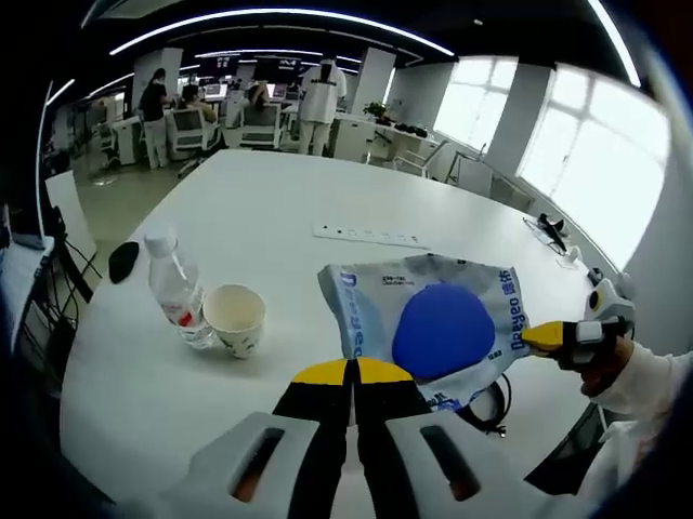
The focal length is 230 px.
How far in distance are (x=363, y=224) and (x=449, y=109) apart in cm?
427.2

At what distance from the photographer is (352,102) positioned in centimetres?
473.9

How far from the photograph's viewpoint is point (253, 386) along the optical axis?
0.228 m

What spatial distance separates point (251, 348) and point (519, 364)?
0.470 m

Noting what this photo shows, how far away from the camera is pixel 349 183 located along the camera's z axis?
760 mm

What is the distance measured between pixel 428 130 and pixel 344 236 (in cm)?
470.7

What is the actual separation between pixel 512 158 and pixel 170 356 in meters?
3.269

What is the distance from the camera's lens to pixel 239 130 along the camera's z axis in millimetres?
1995

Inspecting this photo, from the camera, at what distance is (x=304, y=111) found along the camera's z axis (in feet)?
7.096

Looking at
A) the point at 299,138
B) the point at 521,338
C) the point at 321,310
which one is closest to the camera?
the point at 521,338

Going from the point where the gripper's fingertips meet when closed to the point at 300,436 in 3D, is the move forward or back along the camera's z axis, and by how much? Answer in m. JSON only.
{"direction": "back", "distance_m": 0.078}

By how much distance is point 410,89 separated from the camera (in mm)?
4572

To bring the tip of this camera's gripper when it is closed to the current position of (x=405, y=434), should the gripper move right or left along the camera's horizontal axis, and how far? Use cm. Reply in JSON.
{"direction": "right", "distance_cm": 1.7}

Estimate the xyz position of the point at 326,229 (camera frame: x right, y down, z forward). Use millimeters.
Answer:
(-61, -64, 513)

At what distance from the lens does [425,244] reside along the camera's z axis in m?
0.564

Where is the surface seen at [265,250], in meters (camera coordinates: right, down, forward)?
(-0.168, -0.015, 0.416)

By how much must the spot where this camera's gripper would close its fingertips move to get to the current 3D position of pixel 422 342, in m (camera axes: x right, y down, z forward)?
(0.055, 0.013, 0.035)

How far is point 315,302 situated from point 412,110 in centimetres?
584.8

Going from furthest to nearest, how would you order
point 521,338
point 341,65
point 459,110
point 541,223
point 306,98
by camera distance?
point 341,65, point 459,110, point 306,98, point 541,223, point 521,338

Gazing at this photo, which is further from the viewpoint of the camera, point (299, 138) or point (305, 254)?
point (299, 138)

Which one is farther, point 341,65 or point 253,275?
point 341,65

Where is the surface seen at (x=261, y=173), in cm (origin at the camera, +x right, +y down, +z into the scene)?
(-31.0, -28.4, 68.7)

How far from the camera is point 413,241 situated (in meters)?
0.563

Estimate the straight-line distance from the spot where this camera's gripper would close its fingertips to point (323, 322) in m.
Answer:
0.212

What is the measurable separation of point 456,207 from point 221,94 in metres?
3.459

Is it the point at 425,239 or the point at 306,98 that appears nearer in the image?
the point at 425,239

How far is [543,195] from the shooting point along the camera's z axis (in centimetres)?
178.6
